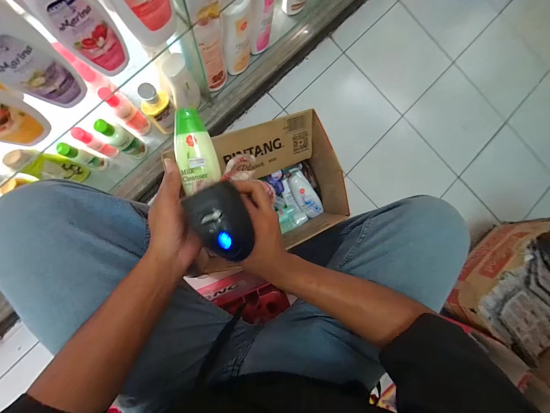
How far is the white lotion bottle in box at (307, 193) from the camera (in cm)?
61.0
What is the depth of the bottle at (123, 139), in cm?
52.8
